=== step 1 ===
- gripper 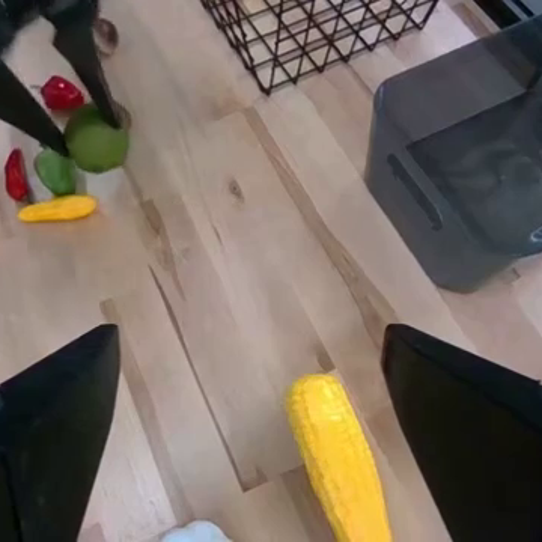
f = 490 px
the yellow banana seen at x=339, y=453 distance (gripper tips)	0.194 metres.
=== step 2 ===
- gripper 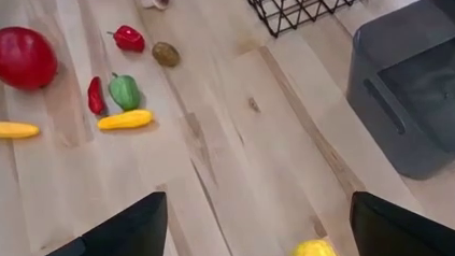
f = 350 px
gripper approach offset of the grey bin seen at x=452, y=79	0.277 metres.
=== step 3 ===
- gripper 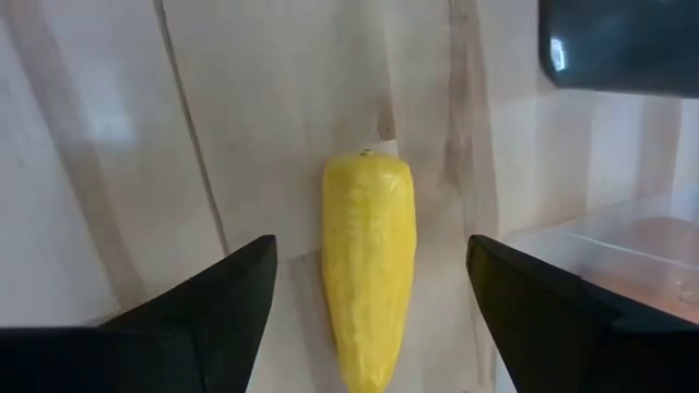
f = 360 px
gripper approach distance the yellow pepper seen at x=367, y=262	0.027 metres.
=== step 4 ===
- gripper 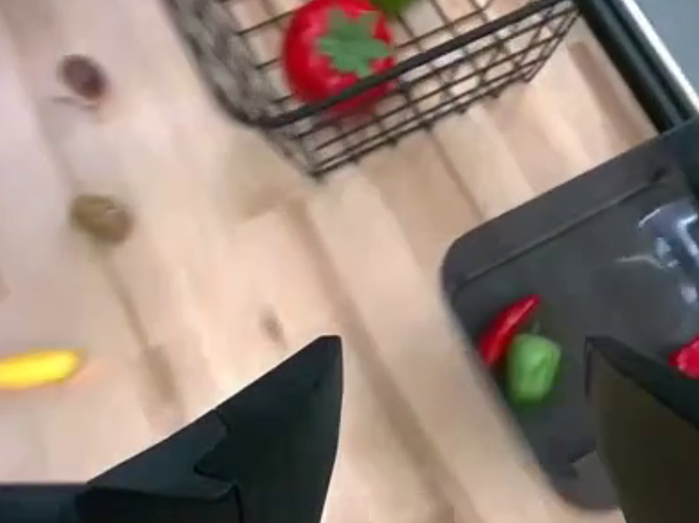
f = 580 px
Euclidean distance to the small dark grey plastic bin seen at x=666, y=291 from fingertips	0.282 metres.
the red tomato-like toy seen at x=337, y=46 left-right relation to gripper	Left.
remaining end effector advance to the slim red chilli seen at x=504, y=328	0.196 metres.
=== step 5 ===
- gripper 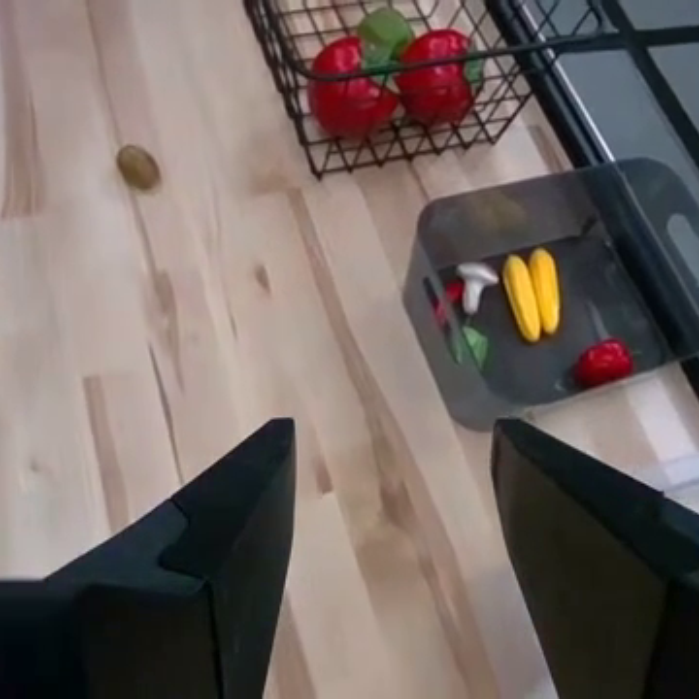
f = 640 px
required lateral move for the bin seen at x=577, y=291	Right.
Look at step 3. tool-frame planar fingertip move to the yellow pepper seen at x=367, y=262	0.003 metres left; 0.019 metres down.
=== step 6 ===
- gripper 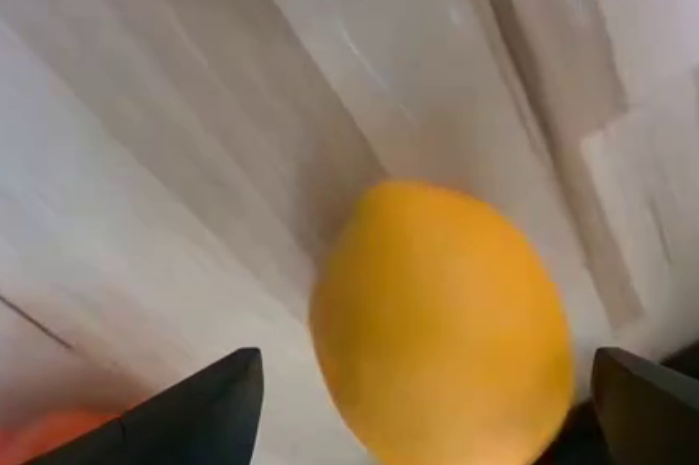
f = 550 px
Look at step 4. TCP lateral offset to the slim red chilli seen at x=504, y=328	0.034 metres right.
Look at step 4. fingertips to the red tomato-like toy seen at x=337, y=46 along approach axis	0.239 metres.
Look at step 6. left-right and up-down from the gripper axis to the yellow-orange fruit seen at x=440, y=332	0.001 metres left; 0.011 metres up.
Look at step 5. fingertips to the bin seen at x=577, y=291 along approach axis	0.360 metres.
